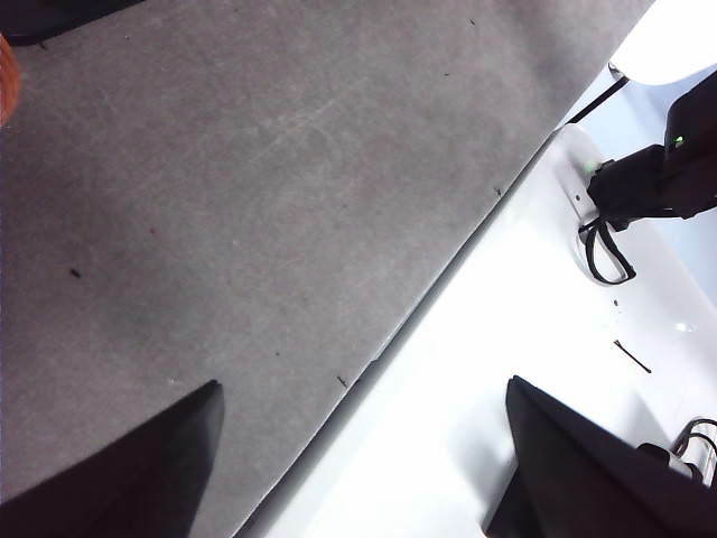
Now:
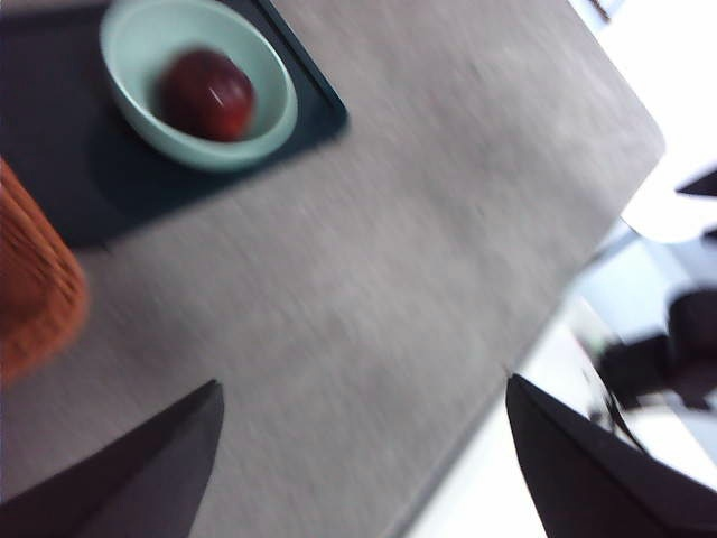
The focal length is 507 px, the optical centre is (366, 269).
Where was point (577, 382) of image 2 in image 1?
[568, 203]
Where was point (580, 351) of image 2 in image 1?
[572, 171]
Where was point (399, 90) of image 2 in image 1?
out of view
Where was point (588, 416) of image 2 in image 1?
[578, 235]
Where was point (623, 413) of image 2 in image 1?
[613, 233]
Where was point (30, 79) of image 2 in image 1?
out of view
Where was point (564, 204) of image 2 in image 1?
[557, 16]
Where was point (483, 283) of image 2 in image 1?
[473, 99]
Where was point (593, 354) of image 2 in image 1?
[584, 173]
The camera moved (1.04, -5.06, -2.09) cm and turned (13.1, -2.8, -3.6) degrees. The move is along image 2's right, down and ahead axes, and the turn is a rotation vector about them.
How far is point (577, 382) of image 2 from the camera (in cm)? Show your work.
Match in image 1: (568, 203)
Lens distortion: small
Corrected for the turn = (568, 203) rotated by (-13.1, 2.8, 3.6) degrees = (597, 333)
Parallax in y = 333 - 382 = -49 px
Pixels from centre = 333 - 269 = 64 px
Depth = (focal length · move down - pixels from centre · move ahead) / parallax = (507 · (-5.06) - 64 · (-2.09)) / (-49) = (-2565.42 - (-133.76)) / (-49) = -2431.66 / (-49) = 49.6 cm
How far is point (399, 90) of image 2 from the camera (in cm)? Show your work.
Match in image 1: out of view, so can't triangulate
Depth by eye ≈ 52.7 cm
